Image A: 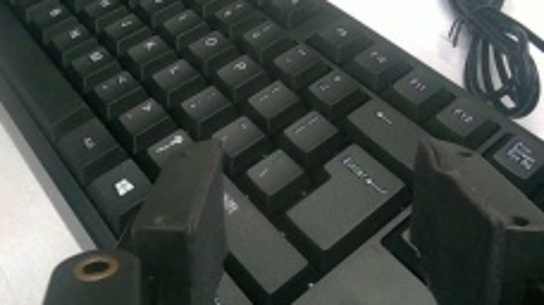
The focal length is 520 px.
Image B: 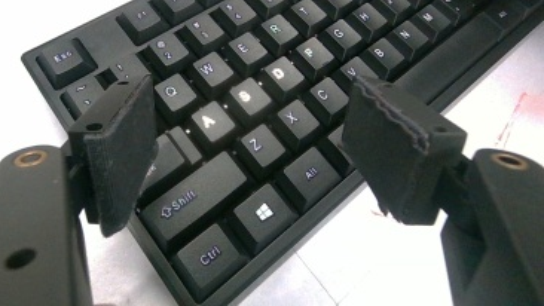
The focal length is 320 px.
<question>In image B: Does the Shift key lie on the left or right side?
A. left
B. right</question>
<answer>A. left</answer>
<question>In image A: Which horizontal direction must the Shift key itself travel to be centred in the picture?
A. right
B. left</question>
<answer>B. left</answer>
